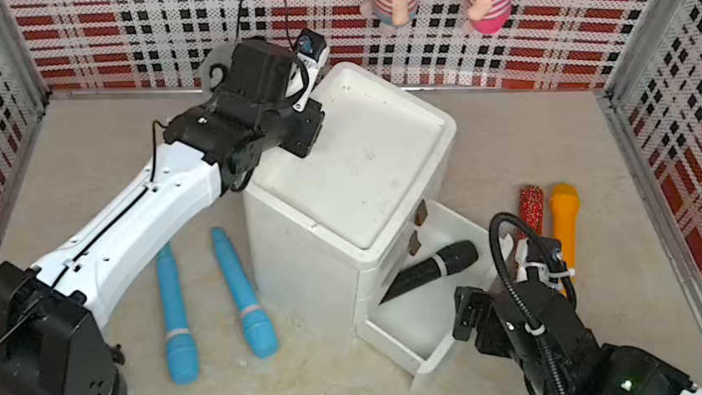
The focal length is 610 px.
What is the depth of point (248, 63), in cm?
62.4
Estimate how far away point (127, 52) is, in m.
1.215
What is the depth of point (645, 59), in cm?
116.4
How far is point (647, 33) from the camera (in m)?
1.131
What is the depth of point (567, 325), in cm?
58.1
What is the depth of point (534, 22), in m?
1.169
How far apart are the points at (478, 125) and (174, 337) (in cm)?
52.8
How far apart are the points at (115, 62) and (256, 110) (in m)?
0.707
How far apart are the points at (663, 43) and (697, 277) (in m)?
0.425
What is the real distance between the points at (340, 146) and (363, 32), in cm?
43.0
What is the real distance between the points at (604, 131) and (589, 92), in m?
0.104
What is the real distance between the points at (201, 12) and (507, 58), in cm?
61.9
